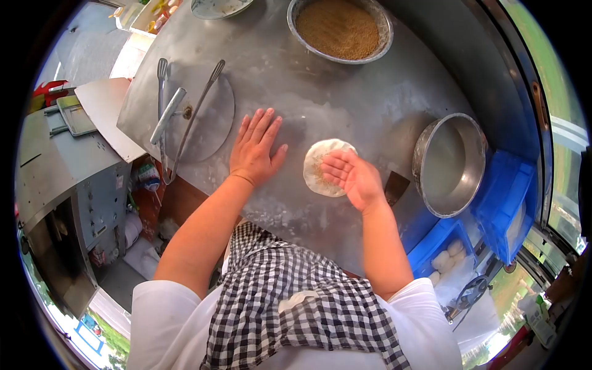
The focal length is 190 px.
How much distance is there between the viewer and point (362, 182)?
1.164 ft

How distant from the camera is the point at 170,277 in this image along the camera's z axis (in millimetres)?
209

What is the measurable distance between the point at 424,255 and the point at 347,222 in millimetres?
295

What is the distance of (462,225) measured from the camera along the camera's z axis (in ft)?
1.529

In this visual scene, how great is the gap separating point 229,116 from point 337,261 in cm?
51.0

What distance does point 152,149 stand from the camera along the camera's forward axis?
0.375 m

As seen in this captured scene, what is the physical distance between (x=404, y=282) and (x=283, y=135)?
404mm

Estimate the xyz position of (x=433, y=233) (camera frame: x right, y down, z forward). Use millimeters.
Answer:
(443, 127, 528)

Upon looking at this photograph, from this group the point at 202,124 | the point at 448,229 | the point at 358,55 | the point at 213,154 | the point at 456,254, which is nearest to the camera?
the point at 358,55

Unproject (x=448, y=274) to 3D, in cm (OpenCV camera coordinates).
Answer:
(66.8, 36.1, 63.4)

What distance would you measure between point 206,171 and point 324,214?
320mm

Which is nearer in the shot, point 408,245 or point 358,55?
point 358,55

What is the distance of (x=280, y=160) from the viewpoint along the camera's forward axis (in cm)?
40.4

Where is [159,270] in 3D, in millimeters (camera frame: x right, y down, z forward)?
(-214, 110, 207)

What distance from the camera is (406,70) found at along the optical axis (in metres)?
0.360

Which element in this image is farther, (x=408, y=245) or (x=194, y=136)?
(x=408, y=245)

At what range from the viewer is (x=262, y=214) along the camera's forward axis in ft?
1.568

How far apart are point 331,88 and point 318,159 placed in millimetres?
167

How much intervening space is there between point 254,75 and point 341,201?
0.370 meters

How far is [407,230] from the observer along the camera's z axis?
21.04 inches

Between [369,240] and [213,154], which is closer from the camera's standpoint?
[369,240]

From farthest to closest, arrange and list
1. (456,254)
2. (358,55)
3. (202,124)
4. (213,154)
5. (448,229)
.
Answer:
(456,254) → (448,229) → (213,154) → (202,124) → (358,55)

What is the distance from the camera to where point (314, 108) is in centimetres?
38.7
